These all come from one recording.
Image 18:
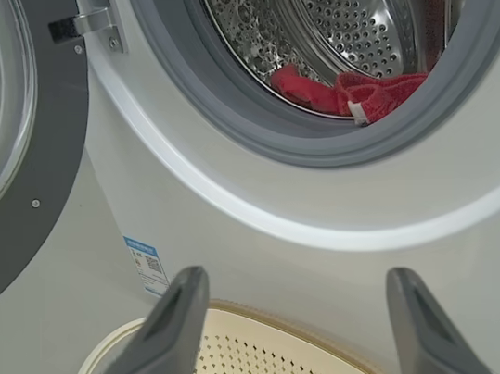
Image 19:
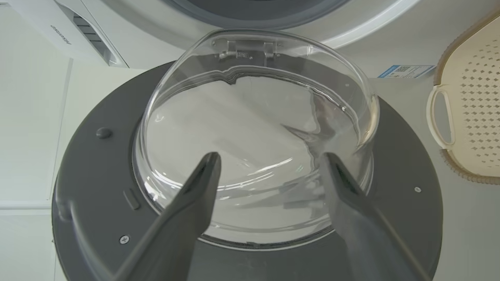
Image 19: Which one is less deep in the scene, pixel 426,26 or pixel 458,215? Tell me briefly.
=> Should be pixel 426,26.
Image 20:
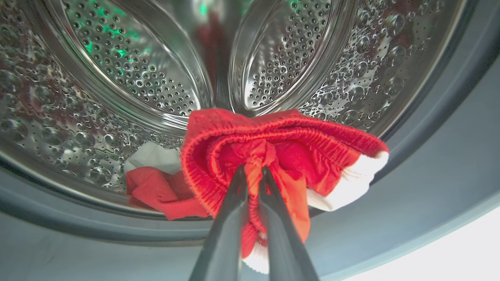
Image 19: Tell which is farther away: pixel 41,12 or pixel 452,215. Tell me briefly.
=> It would be pixel 452,215.
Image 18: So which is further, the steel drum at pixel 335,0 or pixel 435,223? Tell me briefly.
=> It's the steel drum at pixel 335,0.
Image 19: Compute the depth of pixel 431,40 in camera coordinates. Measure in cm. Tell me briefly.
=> Maybe 40.6 cm.
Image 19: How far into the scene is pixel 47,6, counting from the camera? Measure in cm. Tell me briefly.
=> Maybe 34.4 cm.
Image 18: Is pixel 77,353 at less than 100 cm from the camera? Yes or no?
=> Yes.
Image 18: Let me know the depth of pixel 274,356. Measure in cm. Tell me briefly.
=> Looks like 46.0 cm.
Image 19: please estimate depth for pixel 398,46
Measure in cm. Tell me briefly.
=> The camera is 43.6 cm from pixel 398,46.
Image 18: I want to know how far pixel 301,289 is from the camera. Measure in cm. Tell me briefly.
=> Roughly 45.9 cm.
